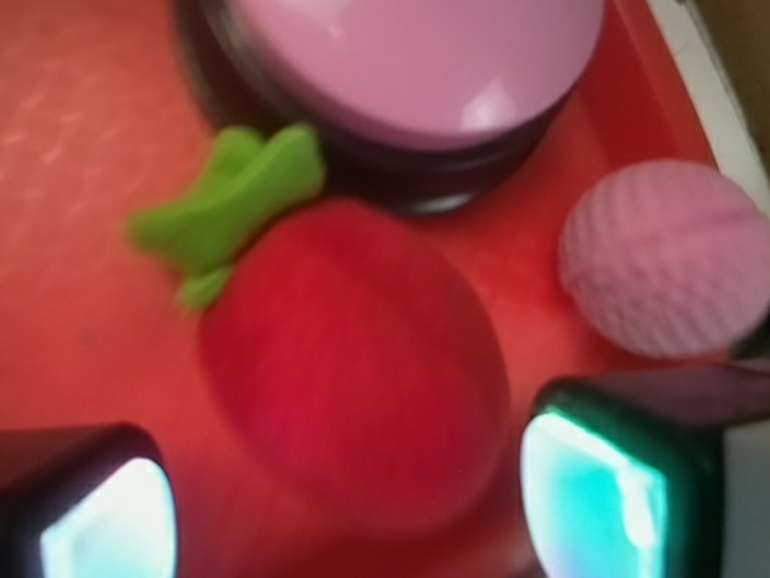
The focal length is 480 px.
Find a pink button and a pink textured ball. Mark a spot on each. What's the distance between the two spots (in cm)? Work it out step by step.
Pink button: pixel (408, 21), depth ≈ 7.7 cm
Pink textured ball: pixel (670, 260), depth ≈ 8.3 cm
Difference in the image plane ≈ 6.1 cm
Depth difference = 8.3 − 7.7 = 0.6 cm
Distance = √(difference in the image plane² + depth difference²) = √(6.1² + 0.6²) = 6.1 cm
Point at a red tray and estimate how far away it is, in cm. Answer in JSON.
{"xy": [47, 144], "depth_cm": 9.2}
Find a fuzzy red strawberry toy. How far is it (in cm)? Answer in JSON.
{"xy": [352, 363], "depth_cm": 6.4}
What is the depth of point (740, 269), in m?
0.081
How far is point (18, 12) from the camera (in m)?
0.092
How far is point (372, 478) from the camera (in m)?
0.065
